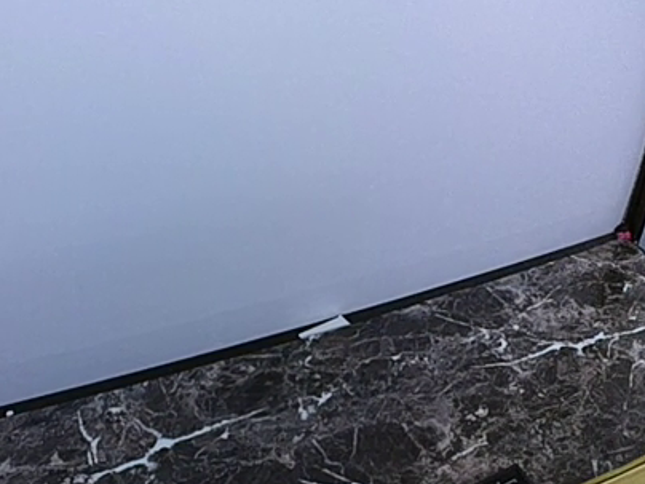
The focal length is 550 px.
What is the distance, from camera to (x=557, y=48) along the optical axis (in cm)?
59.9

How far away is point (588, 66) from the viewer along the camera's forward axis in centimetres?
63.6

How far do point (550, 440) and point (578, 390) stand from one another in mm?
83

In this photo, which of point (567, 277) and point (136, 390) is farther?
point (567, 277)

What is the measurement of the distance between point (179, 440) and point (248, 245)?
0.202 metres

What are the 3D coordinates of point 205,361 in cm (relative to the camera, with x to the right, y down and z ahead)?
(-12.5, 12.9, 57.0)

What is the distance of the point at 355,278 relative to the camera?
634mm

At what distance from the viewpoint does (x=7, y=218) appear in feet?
1.364

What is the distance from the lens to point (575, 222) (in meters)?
0.785

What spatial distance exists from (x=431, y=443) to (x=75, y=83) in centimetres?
43.8

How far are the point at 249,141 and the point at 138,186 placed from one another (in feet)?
0.355

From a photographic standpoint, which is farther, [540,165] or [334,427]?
[540,165]

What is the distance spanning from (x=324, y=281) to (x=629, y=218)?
58.2cm

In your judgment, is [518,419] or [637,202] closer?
[518,419]

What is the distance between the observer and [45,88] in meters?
0.382

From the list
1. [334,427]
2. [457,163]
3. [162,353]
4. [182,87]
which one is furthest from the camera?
[457,163]

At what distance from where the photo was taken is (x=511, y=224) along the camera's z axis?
0.714 m

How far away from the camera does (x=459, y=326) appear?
61.9 cm

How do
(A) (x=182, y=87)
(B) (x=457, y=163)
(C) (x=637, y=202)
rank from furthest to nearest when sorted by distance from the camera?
(C) (x=637, y=202)
(B) (x=457, y=163)
(A) (x=182, y=87)

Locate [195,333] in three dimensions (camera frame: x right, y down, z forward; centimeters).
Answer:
(-13.5, 9.7, 56.9)

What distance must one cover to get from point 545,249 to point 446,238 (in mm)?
212

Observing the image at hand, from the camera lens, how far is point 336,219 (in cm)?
57.7

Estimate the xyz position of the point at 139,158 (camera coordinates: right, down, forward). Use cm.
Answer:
(-15.5, -7.3, 44.9)
